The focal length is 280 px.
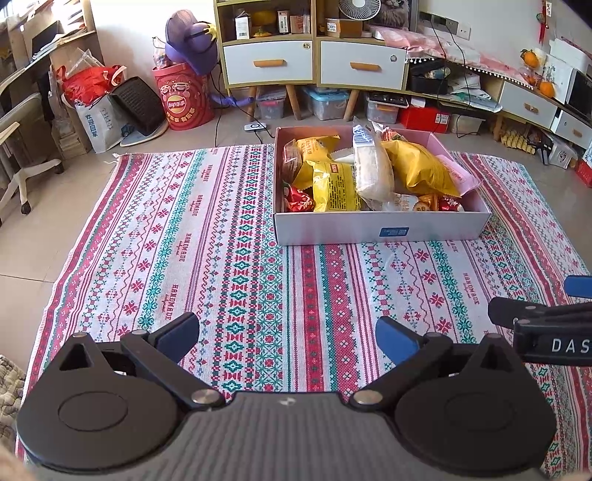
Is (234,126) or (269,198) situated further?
(234,126)

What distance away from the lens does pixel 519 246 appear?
28.0 centimetres

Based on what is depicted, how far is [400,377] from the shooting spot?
0.218ft

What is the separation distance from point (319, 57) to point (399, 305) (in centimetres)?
108.2

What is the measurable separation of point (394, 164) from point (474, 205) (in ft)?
0.383

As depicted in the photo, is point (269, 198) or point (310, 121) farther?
point (310, 121)

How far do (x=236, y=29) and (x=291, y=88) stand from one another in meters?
0.369

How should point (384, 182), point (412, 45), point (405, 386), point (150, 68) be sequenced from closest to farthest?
point (405, 386), point (384, 182), point (412, 45), point (150, 68)

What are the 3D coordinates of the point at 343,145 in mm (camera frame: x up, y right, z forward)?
(168, 87, 400)

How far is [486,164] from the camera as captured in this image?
1.337 feet

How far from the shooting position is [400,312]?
237 millimetres

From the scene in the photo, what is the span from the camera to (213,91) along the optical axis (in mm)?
1184

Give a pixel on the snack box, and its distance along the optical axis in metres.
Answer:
(381, 226), 0.271 metres

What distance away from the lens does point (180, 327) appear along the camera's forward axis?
0.115 metres

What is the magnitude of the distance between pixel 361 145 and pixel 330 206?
8.7 cm

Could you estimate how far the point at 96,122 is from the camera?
1.051 metres

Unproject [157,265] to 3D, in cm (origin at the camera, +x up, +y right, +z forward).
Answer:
(-1.4, -14.6, 28.5)

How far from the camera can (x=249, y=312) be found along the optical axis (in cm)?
25.1
